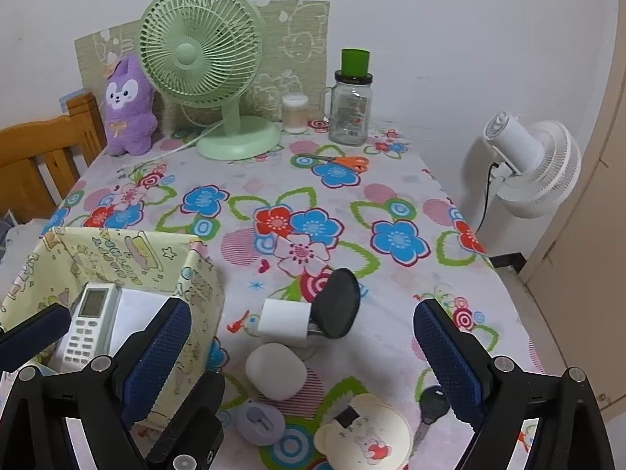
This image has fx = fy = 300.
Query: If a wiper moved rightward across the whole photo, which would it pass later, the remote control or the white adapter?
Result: The white adapter
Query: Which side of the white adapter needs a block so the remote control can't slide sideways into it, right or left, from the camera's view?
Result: Left
